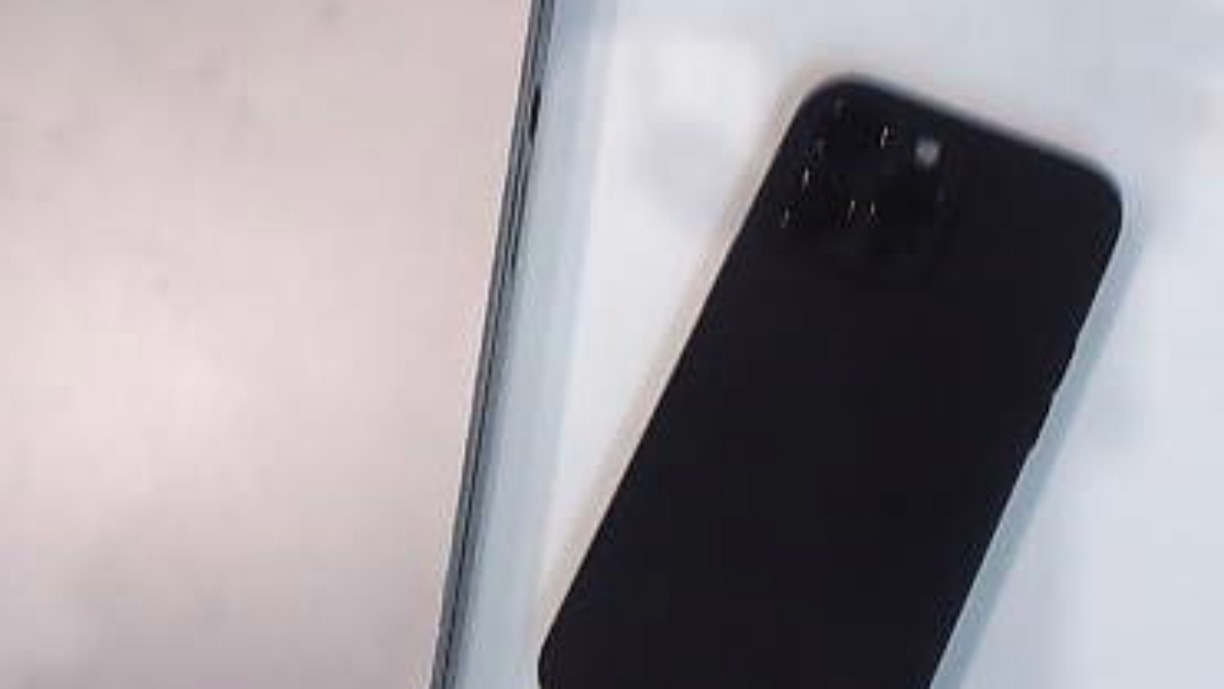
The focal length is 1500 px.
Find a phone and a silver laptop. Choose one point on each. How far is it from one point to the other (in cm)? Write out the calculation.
Phone: at (763, 604), depth ≈ 32.8 cm
Silver laptop: at (103, 149), depth ≈ 37.6 cm
Gap across the image ≈ 19.3 cm
Depth gap = 37.6 - 32.8 = 4.8 cm
Total distance = √(gap across the image² + depth gap²) = √(19.3² + 4.8²) = 19.9 cm
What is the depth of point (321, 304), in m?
0.35
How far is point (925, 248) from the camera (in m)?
0.34
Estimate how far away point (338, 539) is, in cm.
33.9
